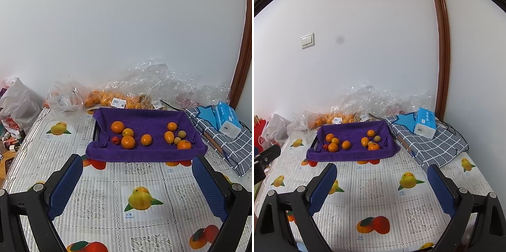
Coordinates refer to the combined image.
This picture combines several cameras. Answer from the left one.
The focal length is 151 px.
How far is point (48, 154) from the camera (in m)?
0.367
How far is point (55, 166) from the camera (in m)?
0.338
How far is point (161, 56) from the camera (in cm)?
63.1
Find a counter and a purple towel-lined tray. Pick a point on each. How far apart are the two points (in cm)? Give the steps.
Counter: at (140, 180), depth ≈ 34.8 cm
Purple towel-lined tray: at (145, 158), depth ≈ 39.1 cm
Gap across the image ≈ 4.8 cm
Depth gap = 39.1 - 34.8 = 4.3 cm
Straight-line distance = √(gap across the image² + depth gap²) = √(4.8² + 4.3²) = 6.4 cm
